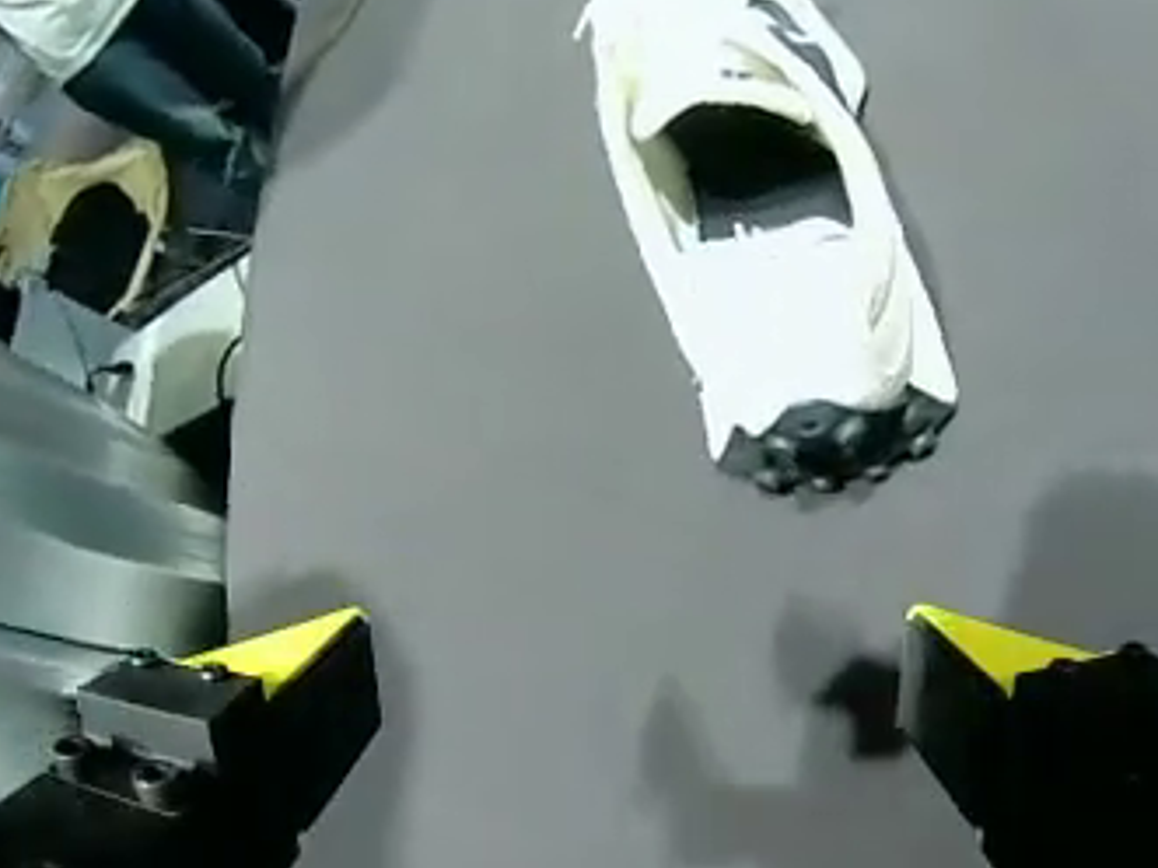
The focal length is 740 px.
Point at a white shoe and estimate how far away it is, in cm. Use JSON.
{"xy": [750, 183], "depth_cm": 27.9}
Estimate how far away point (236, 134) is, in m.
1.320
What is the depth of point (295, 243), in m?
0.460
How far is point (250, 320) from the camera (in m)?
0.453
